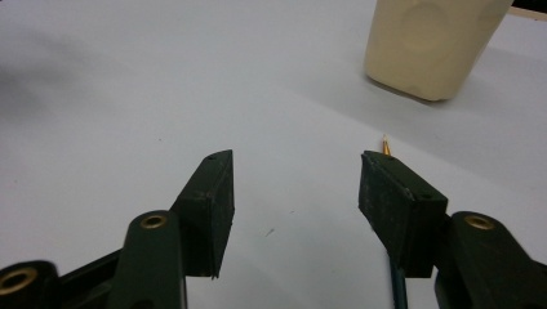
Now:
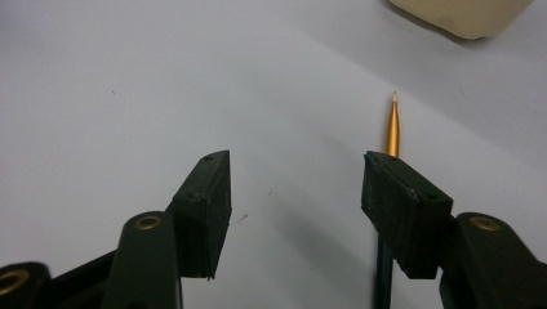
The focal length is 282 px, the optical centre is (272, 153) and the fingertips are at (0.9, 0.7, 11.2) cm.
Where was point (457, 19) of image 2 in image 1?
[421, 86]
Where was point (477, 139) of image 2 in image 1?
[454, 168]
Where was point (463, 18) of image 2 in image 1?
[425, 85]
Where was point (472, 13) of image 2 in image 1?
[431, 81]
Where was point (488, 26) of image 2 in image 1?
[444, 89]
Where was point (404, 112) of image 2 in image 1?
[393, 149]
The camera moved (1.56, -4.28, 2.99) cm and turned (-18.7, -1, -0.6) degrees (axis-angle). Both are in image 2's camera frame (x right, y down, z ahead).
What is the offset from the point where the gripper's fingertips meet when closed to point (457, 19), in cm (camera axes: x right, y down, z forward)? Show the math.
Match in image 1: (421, 86)
Lens distortion: small
Corrected for the turn = (421, 86) rotated by (18.7, 1, 0.6) degrees = (451, -23)
Shift in y = -23 - 19 = -42 px
Pixels from centre = -23 - 153 = -176 px
Depth = (focal length · move down - pixels from centre · move ahead) / shift = (282 · (-4.28) - (-176) · 2.99) / (-42) = (-1206.96 - (-526.24)) / (-42) = -680.72 / (-42) = 16.2 cm
Right of the camera ≈ 10.7 cm
Down from the camera ≈ -7.9 cm
Offset = (right, down, depth) - fingertips = (10.7, -7.9, 16.2) - (0.9, 0.7, 11.2) = (9.8, -8.6, 5.0) cm
Between the fingers? no
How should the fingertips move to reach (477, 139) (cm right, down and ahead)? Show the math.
Match in image 1: (454, 168)
Lens distortion: small
Corrected for the turn = (454, 168) rotated by (18.7, 1, 0.6) degrees = (468, 76)
Shift in y = 76 - 139 = -63 px
Pixels from centre = 76 - 153 = -77 px
Depth = (focal length · move down - pixels from centre · move ahead) / shift = (282 · (-4.28) - (-77) · 2.99) / (-63) = (-1206.96 - (-230.23)) / (-63) = -976.73 / (-63) = 15.5 cm
Right of the camera ≈ 11.4 cm
Down from the camera ≈ -0.8 cm
Offset = (right, down, depth) - fingertips = (11.4, -0.8, 15.5) - (0.9, 0.7, 11.2) = (10.5, -1.5, 4.3) cm
Between the fingers? no
